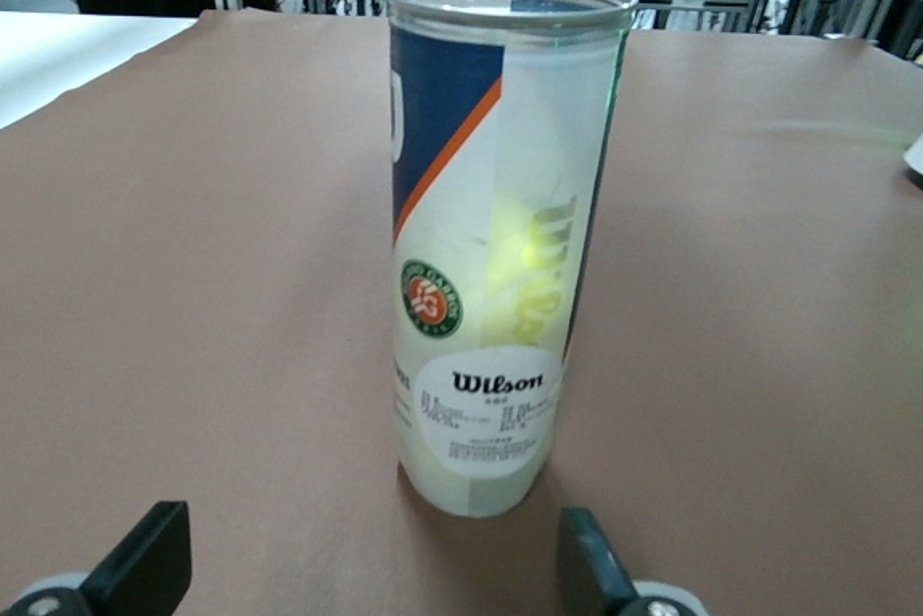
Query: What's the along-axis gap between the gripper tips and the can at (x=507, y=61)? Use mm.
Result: 9 millimeters
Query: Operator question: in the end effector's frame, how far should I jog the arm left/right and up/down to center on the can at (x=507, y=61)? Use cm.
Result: 3.5 centimeters to the right, then 12.6 centimeters up
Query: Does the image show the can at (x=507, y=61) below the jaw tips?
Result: no
